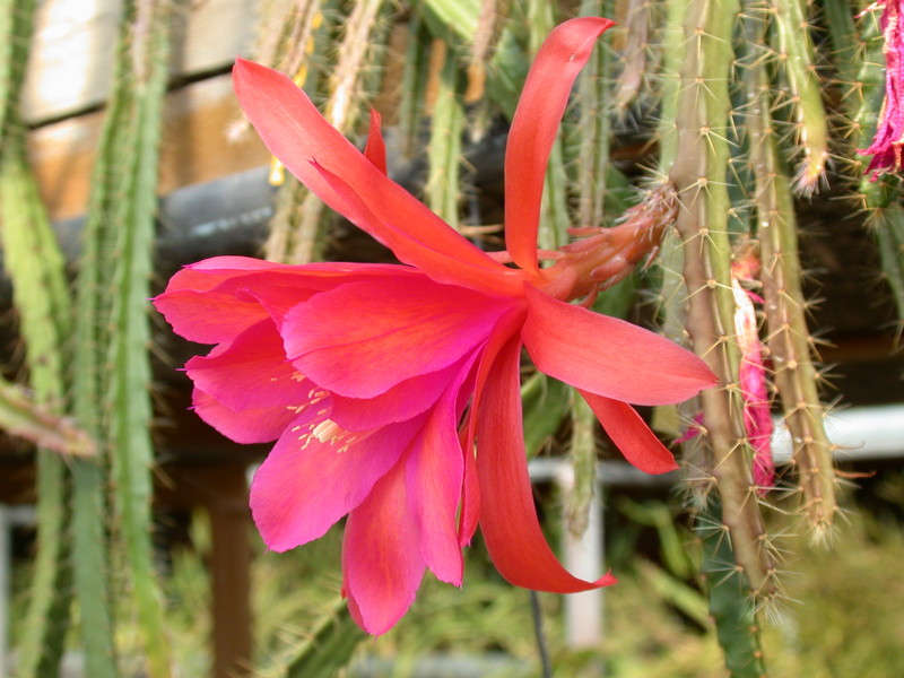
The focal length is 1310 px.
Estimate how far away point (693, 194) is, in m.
0.209
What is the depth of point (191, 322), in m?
0.202
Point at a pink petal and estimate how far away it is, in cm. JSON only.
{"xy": [344, 161], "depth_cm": 19.4}
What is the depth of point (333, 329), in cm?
18.3
